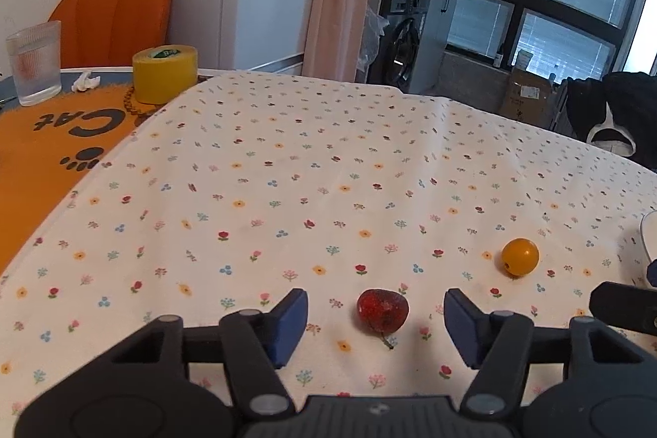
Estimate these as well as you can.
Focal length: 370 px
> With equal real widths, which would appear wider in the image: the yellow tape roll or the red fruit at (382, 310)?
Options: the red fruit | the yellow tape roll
the red fruit
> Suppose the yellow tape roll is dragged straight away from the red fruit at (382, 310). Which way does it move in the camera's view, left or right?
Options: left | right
left
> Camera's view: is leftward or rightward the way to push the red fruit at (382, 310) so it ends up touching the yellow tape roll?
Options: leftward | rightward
leftward
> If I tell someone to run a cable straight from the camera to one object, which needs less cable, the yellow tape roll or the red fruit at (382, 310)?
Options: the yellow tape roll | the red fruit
the red fruit
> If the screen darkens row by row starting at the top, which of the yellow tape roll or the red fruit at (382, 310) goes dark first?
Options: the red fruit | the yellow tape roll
the yellow tape roll
